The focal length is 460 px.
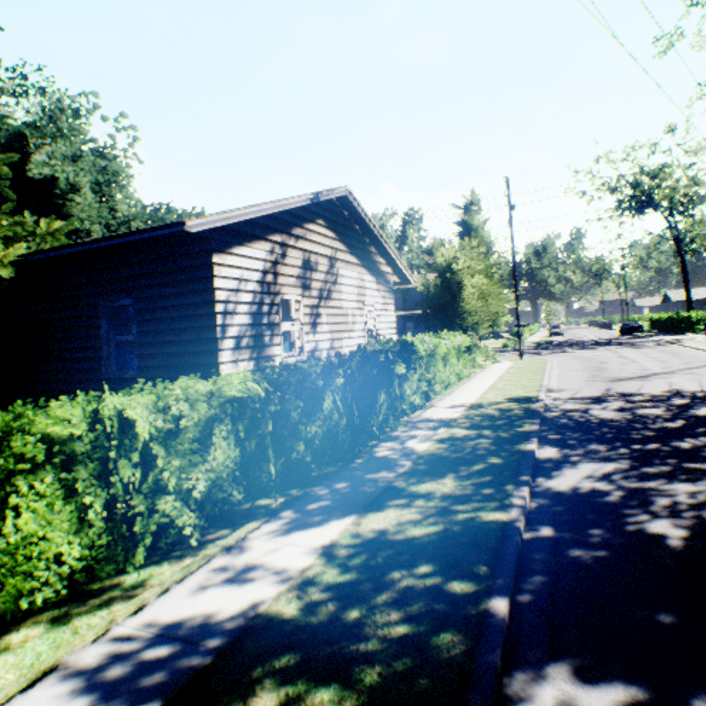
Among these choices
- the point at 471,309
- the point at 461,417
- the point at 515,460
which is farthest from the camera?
the point at 471,309

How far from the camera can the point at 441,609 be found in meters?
4.19

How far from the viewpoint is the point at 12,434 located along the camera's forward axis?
14.6ft

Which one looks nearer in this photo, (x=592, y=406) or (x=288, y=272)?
(x=288, y=272)

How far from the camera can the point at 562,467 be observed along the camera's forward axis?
8130 mm

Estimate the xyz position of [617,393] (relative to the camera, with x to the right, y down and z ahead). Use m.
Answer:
(8.73, 1.27, 15.11)

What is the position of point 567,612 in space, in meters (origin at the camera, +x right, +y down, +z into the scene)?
(1.90, 2.29, 4.21)

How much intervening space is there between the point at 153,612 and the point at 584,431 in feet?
30.6

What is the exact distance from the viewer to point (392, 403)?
1149 cm

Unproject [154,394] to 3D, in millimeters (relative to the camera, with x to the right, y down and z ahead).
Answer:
(-2391, 478, 5562)

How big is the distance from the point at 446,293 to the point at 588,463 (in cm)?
1356

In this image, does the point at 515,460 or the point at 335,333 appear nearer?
the point at 515,460

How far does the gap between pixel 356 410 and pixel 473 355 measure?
15939mm

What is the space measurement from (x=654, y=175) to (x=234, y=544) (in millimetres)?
54580

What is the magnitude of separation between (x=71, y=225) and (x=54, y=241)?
612 millimetres

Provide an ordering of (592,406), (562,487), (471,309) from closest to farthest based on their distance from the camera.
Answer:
1. (562,487)
2. (592,406)
3. (471,309)

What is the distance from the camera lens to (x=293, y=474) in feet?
26.7

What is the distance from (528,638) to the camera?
393 centimetres

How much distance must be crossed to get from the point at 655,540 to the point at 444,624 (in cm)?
302

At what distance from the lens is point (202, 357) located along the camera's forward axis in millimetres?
8689

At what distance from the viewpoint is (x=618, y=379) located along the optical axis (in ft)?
60.2

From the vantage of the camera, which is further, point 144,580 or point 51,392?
point 51,392

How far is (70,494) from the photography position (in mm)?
4790
